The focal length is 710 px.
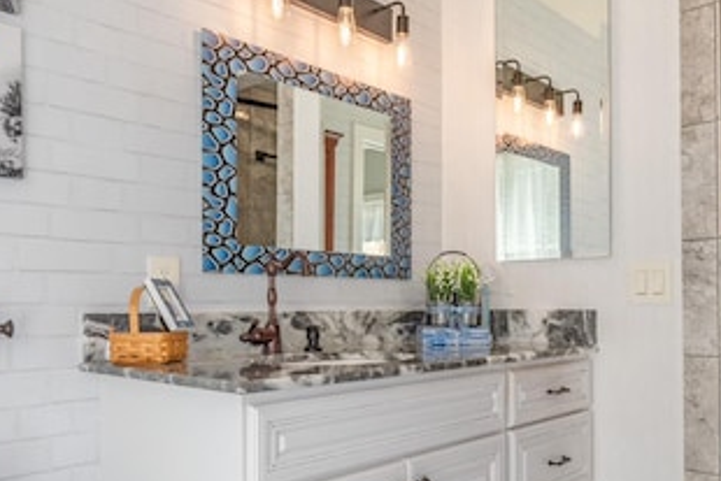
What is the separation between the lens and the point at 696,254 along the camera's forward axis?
2.00 m

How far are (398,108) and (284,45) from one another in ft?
1.67

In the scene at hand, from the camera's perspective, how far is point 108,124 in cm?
172

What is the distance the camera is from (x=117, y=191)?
5.65 feet

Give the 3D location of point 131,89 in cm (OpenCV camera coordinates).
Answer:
(-55, -36, 177)

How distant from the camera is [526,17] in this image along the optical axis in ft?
8.20

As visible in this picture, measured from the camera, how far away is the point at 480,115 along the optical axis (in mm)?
2599

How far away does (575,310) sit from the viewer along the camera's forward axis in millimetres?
2249

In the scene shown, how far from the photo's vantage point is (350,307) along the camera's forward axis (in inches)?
89.0

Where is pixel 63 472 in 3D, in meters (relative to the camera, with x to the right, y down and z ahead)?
(-0.66, 0.53, 1.57)

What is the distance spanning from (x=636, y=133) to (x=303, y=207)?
1.04m

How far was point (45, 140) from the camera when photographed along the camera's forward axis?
1613 mm

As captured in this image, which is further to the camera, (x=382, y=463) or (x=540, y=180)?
(x=540, y=180)

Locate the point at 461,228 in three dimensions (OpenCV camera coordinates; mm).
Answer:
(375, -35, 2610)

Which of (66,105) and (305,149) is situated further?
(305,149)

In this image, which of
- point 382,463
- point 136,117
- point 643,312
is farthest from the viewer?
point 643,312

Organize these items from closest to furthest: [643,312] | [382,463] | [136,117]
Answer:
[382,463] < [136,117] < [643,312]

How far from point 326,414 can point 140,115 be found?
2.94 feet

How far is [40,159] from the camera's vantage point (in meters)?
1.60

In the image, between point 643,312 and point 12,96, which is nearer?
point 12,96

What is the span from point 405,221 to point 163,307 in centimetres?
108

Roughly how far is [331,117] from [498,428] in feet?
3.57

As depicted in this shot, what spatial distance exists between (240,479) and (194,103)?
1.04 m
